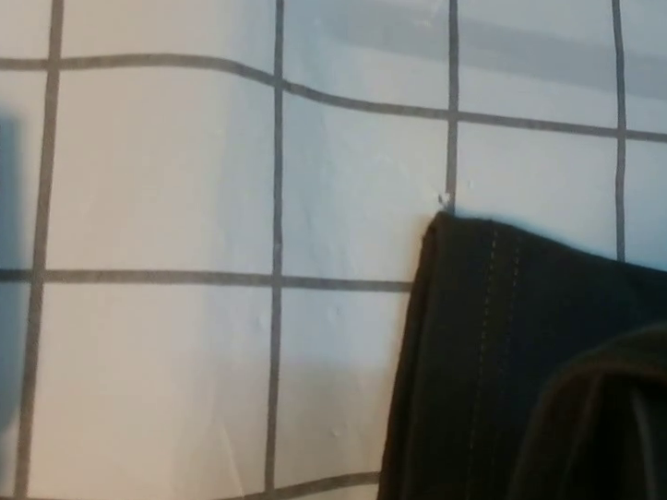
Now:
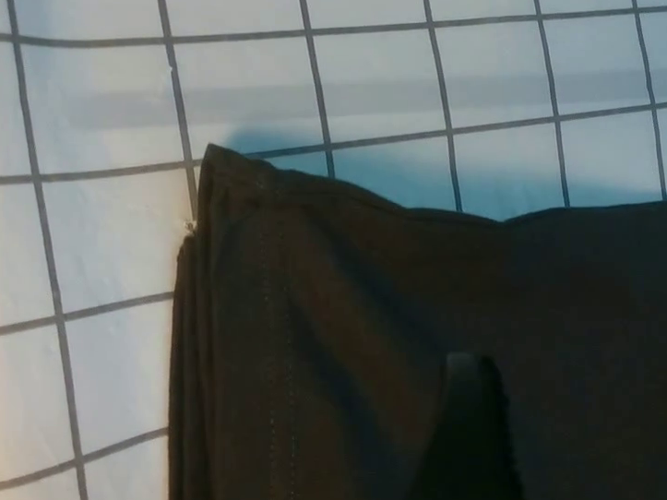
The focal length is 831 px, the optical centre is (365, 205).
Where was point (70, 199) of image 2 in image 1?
[310, 126]
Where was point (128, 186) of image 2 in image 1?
[378, 127]
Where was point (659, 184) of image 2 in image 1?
out of view
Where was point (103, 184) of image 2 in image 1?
[348, 117]
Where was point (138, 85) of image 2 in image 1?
out of view
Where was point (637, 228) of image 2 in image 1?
out of view
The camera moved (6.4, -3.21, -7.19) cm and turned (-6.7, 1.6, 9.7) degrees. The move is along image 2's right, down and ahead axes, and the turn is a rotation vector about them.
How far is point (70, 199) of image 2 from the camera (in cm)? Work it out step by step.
In image 1: (310, 126)
Lens distortion: small
Without the rotation = (310, 126) rotated by (6.7, -1.6, -9.7) degrees = (264, 39)
Parallax in x = 264 - 70 = 194 px
Pixels from centre = 264 - 365 = -101 px
Depth = (focal length × move right - pixels from centre × move ahead) / parallax = (831 × 6.4 - (-101) × (-7.19)) / 194 = (5318.4 - 726.19) / 194 = 4592.21 / 194 = 23.7 cm
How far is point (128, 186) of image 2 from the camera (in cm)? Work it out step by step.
In image 1: (378, 127)
Lens distortion: small
Without the rotation = (378, 127) rotated by (6.7, -1.6, -9.7) degrees = (333, 29)
Parallax in x = 333 - 128 = 205 px
Pixels from centre = 333 - 365 = -32 px
Depth = (focal length × move right - pixels from centre × move ahead) / parallax = (831 × 6.4 - (-32) × (-7.19)) / 205 = (5318.4 - 230.08) / 205 = 5088.32 / 205 = 24.8 cm
